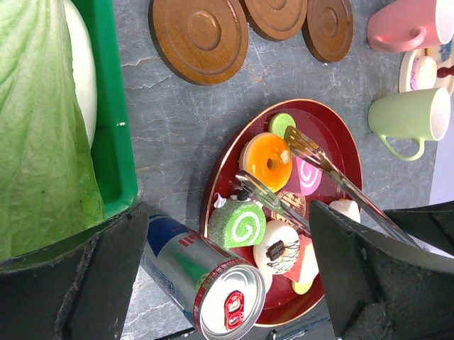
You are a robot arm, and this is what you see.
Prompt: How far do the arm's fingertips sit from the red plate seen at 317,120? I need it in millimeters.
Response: 300 mm

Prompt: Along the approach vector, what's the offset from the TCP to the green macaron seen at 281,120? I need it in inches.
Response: 7.6 in

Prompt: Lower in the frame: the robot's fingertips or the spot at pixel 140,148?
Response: the robot's fingertips

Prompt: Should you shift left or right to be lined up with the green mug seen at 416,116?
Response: right

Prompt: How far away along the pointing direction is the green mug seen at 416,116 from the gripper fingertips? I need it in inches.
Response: 10.0 in

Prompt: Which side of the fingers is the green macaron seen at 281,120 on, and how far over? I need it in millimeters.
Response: 65 mm to the right

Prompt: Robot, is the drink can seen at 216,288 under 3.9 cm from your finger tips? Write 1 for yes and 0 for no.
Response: 0

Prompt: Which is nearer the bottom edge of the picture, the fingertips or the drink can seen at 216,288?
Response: the drink can seen at 216,288

